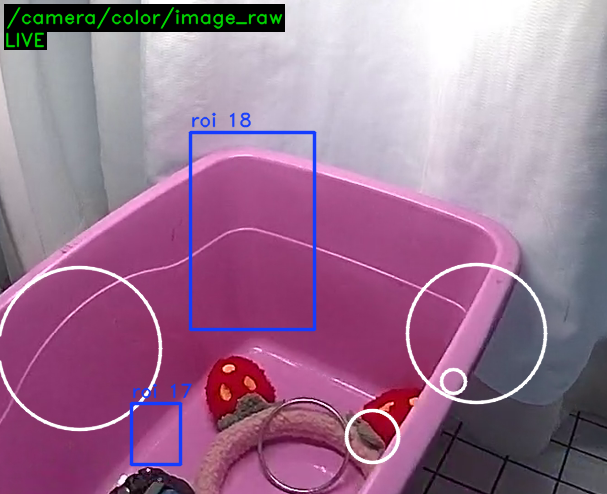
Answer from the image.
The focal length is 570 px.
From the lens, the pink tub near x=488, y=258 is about 0.333 m away.
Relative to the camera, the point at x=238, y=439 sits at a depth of 0.400 m.
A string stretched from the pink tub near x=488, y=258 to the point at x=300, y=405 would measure 0.202 m.
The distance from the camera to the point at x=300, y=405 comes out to 0.444 m.
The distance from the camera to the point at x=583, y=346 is 0.343 m.
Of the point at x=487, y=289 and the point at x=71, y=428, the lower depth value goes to the point at x=487, y=289.
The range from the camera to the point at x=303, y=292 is 0.458 m.
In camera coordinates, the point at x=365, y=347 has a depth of 0.448 m.
